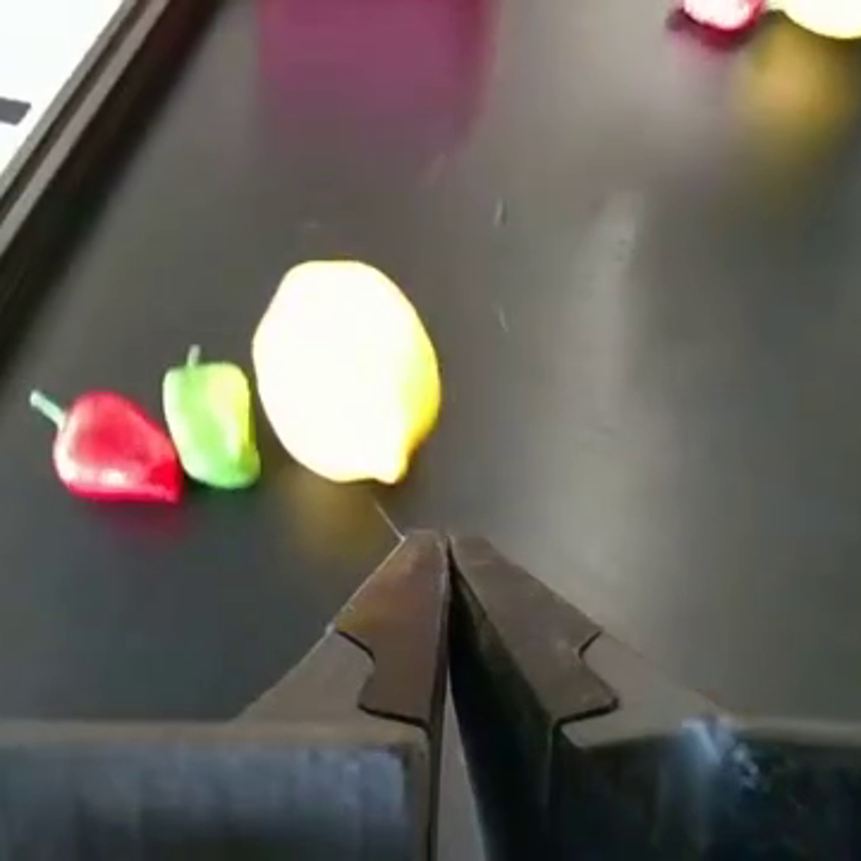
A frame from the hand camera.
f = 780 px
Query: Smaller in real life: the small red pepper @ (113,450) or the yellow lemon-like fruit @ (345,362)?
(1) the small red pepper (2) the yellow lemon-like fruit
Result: (1)
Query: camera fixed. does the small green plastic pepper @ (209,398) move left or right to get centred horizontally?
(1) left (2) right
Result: (2)
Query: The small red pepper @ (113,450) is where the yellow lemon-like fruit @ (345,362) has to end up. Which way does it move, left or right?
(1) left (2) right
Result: (1)
